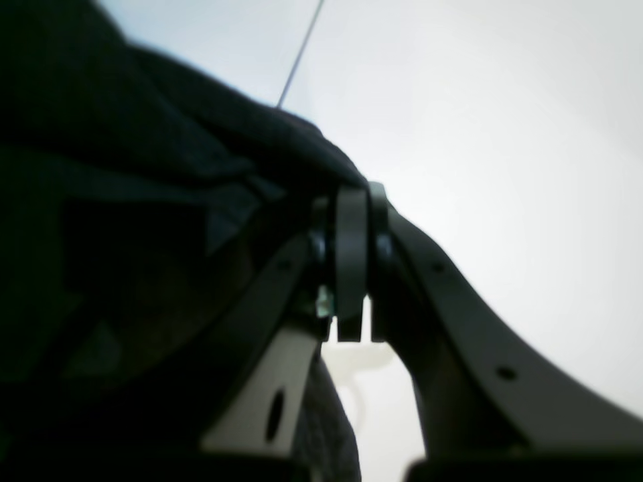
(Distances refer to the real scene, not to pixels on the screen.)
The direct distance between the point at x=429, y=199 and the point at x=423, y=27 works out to 8 cm.
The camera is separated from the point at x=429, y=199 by 17 cm.
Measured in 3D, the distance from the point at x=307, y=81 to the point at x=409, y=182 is 6 cm.
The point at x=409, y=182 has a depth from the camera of 17 cm.
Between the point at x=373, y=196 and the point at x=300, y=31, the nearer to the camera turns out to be the point at x=373, y=196.
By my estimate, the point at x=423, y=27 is 16 cm from the camera.
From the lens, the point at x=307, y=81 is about 15 cm away.
